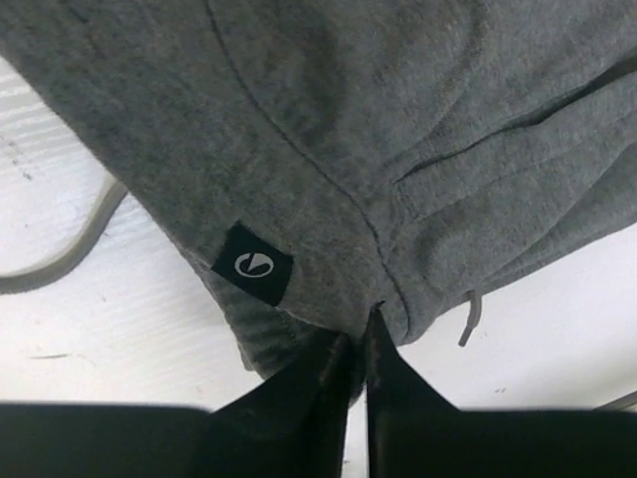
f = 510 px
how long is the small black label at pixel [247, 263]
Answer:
25 mm
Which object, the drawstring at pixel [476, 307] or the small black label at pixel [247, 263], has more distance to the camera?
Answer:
the drawstring
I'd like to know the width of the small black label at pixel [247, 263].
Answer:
18 mm
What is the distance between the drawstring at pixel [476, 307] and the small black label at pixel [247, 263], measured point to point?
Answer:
147 mm
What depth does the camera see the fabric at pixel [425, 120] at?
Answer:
185 mm
